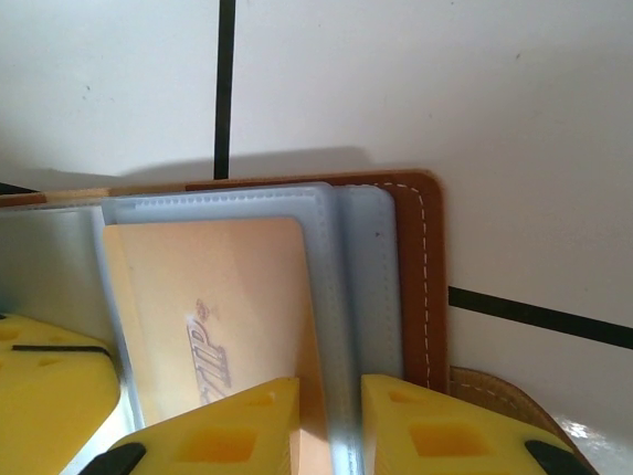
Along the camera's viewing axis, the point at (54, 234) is 12.5 cm out.
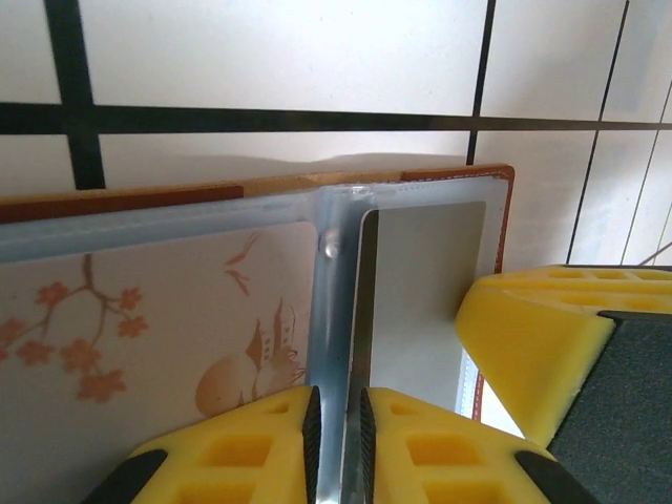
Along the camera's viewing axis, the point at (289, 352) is 8.4 cm out.
